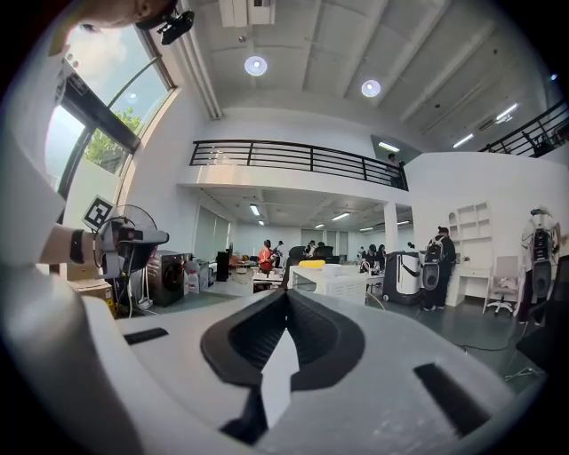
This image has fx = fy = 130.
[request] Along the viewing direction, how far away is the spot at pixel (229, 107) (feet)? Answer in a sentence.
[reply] By my estimate, the spot at pixel (229, 107) is 10.2 feet from the camera.
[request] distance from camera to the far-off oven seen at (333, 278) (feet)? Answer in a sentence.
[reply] The far-off oven seen at (333, 278) appears at a camera distance of 1.8 feet.
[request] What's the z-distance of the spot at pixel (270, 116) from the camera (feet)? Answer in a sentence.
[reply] Seen from the camera, the spot at pixel (270, 116) lies at a depth of 10.8 feet.
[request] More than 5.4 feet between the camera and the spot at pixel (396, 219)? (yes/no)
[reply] Yes.
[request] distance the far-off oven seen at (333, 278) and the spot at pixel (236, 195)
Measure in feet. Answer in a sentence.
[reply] The distance of the far-off oven seen at (333, 278) from the spot at pixel (236, 195) is about 12.7 feet.
